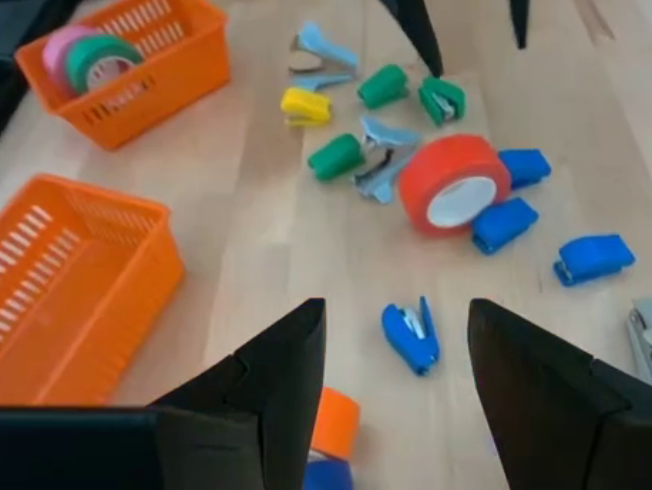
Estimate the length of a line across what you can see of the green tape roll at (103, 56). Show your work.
Real span ≈ 5.3 cm
Edge pixels: (69, 76), (126, 41)
Span in the image = √((126 - 69)² + (76 - 41)²) = 67 px
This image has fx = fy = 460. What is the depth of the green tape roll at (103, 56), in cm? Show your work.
Depth = focal length × real span / span in the image = 460 × 5.3 / 67 = 36.4 cm
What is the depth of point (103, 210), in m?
0.291
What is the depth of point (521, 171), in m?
0.291
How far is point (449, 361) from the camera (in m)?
0.250
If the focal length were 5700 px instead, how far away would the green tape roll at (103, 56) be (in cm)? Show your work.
Depth = focal length × real span / span in the image = 5700 × 5.3 / 67 = 450.9 cm
